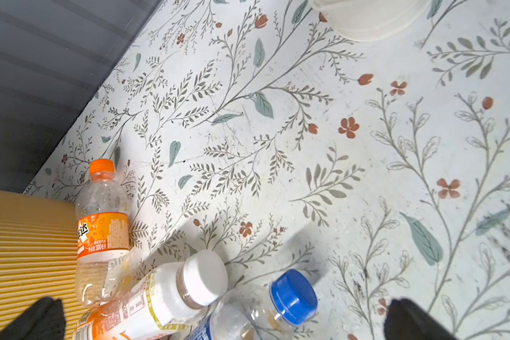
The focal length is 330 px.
### If the orange-and-white bottle near <102, 206> were packed so it is in the same image column as the white cap near <204, 268>, would that mean pushing it left?
No

### An arrow in the image starts at the orange-and-white bottle near <102, 206> and ends at the white cap near <204, 268>. Ignoring vertical movement, which way does it point, right or left?
Right

